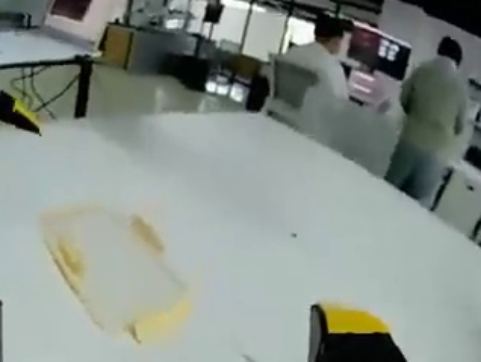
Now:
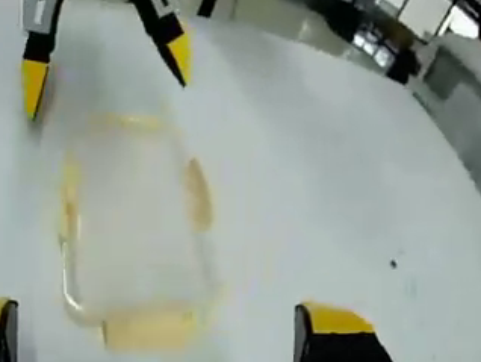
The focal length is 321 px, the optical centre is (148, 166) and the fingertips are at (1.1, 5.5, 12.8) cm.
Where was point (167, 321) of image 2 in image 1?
[163, 316]
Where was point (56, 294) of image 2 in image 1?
[84, 326]
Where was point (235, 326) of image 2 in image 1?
[206, 304]
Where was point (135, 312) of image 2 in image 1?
[138, 321]
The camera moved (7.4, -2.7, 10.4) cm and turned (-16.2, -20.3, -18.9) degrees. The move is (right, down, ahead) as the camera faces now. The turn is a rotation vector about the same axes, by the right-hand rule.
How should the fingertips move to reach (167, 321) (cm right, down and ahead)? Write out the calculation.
Match in image 1: (163, 316)
Lens distortion: large, but it has little effect on this depth
Without the rotation = (163, 316) rotated by (16.2, 20.3, 18.9) degrees = (241, 237)
Parallax in y = 237 − 321 = -84 px
Pixels from centre = 237 − 166 = 71 px
Depth = (focal length × move down − pixels from centre × move ahead) ÷ parallax = (321 × (-2.7) − 71 × 10.4) ÷ (-84) = (-866.7 − 738.4) ÷ (-84) = -1605.1 ÷ (-84) = 19.1 cm
Right of the camera ≈ 1.2 cm
Down from the camera ≈ 10.1 cm
From the fingertips = (right, down, depth) − fingertips = (1.2, 10.1, 19.1) − (1.1, 5.5, 12.8) = (0.1, 4.6, 6.3) cm
Is that point where the fingertips would close? no
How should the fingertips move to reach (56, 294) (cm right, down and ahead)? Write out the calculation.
Match in image 1: (84, 326)
Lens distortion: large, but it has little effect on this depth
Without the rotation = (84, 326) rotated by (16.2, 20.3, 18.9) degrees = (169, 215)
Parallax in x = 169 − 56 = 113 px
Pixels from centre = 169 − 148 = 21 px
Depth = (focal length × move right − pixels from centre × move ahead) ÷ parallax = (321 × 7.4 − 21 × 10.4) ÷ 113 = (2375.4 − 218.4) ÷ 113 = 2157 ÷ 113 = 19.1 cm
Right of the camera ≈ -6.0 cm
Down from the camera ≈ 8.4 cm
From the fingertips = (right, down, depth) − fingertips = (-6.0, 8.4, 19.1) − (1.1, 5.5, 12.8) = (-7.1, 2.9, 6.3) cm
Is that point where the fingertips would close? no
